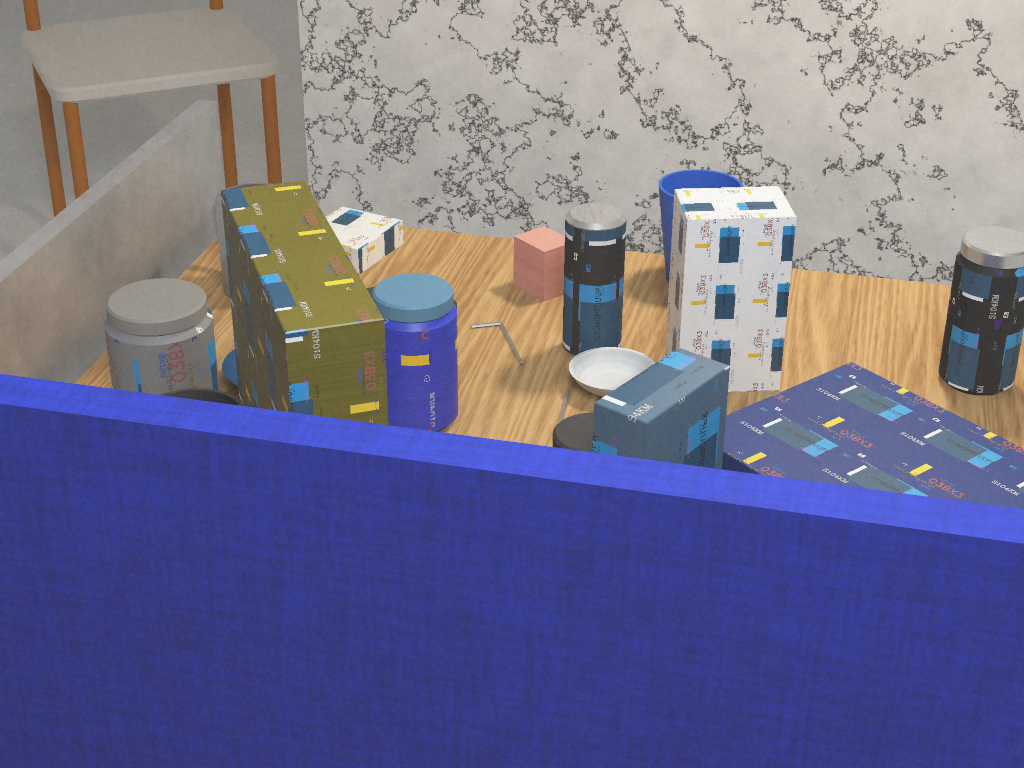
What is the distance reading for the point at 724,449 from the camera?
119.1cm

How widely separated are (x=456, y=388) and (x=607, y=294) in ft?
0.56

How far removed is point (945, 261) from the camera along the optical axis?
182.0 centimetres

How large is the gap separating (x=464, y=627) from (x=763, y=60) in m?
1.29

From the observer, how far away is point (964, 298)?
1367 millimetres

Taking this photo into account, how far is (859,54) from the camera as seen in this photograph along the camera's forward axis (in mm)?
1732

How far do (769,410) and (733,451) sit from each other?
69 mm

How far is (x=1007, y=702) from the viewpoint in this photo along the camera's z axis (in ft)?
1.78

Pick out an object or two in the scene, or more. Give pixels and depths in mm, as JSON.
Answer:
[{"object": "bowl", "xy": [607, 368], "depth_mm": 1432}]

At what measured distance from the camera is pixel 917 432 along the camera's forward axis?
47.77 inches

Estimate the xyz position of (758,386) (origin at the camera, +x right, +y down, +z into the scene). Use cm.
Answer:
(21.3, 0.2, 140.6)

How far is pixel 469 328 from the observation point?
150.9cm

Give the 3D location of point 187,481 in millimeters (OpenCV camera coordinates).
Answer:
(-116, 35, 581)

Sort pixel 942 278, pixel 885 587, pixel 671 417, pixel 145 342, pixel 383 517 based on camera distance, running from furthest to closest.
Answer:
pixel 942 278, pixel 145 342, pixel 671 417, pixel 383 517, pixel 885 587

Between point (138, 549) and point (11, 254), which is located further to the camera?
point (11, 254)

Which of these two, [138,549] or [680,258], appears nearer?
[138,549]

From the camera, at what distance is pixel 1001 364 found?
1384 millimetres

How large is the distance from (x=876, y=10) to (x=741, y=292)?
1.659 ft
